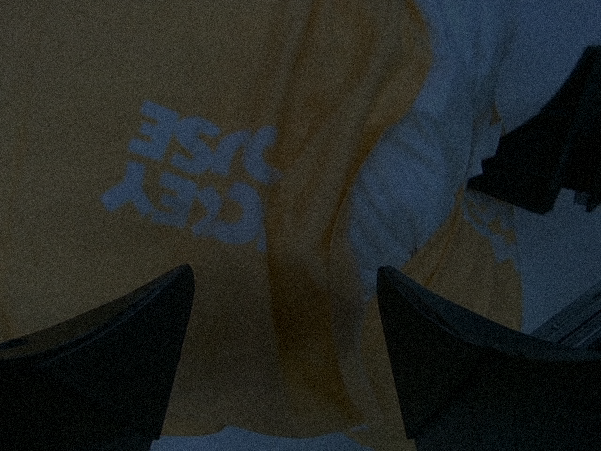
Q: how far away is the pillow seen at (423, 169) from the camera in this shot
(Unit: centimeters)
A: 21
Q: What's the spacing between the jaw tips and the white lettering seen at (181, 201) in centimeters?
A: 6
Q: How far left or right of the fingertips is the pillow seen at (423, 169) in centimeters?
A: right by 7
